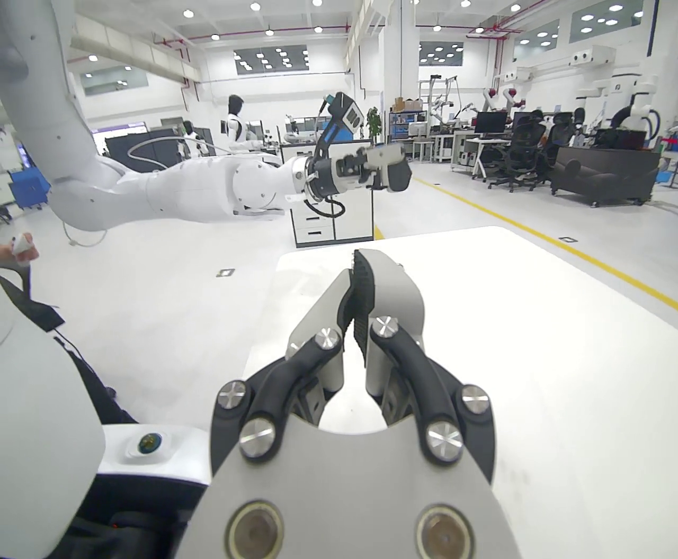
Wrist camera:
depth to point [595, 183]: 117.2 inches
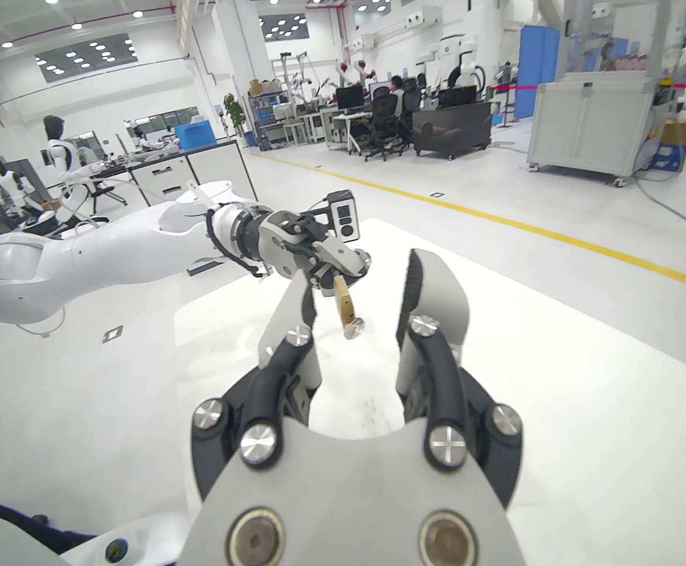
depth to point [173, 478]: 39.6 inches
